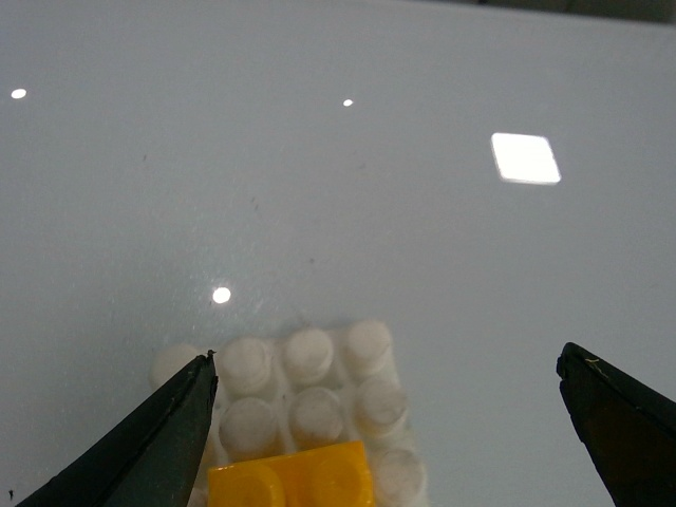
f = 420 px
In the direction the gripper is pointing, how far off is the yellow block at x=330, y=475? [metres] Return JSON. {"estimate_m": 0.015}
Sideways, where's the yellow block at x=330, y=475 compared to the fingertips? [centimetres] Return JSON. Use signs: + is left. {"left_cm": 1.2}
